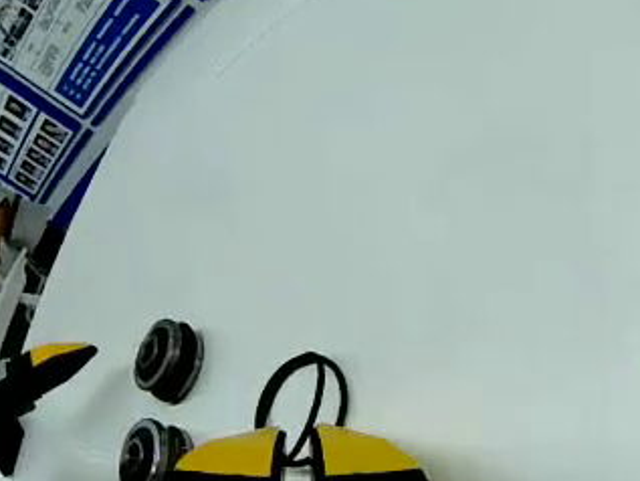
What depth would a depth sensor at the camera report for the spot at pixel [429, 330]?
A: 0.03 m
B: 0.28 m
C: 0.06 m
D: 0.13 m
D

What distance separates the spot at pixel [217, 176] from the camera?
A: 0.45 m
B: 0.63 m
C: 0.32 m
C

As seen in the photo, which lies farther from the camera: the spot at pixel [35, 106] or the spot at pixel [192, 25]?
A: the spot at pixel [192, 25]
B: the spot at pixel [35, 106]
B

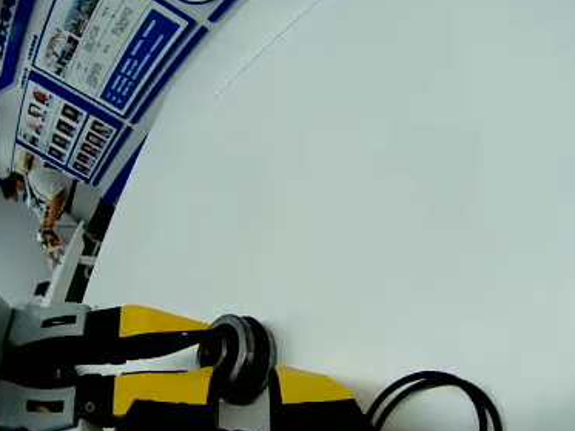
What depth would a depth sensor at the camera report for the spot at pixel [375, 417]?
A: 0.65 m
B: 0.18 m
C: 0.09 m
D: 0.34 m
C

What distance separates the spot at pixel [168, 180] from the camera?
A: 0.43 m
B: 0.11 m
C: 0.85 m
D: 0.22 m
A

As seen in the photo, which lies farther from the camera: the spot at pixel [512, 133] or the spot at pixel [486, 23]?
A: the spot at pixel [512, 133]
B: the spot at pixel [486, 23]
B

